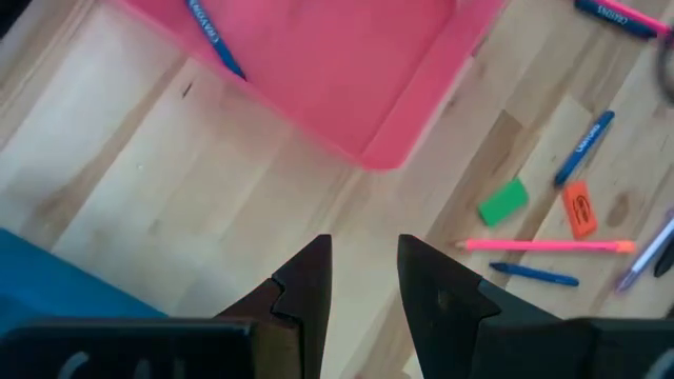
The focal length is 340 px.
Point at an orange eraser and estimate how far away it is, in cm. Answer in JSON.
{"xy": [574, 195], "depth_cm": 29.5}
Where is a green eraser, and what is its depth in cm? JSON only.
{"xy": [509, 199], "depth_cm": 28.7}
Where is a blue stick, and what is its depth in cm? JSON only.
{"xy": [602, 122], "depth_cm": 30.1}
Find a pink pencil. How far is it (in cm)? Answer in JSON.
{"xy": [621, 246], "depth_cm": 30.4}
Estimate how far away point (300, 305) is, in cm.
6.3
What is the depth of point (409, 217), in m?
0.272
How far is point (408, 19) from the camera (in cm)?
26.8
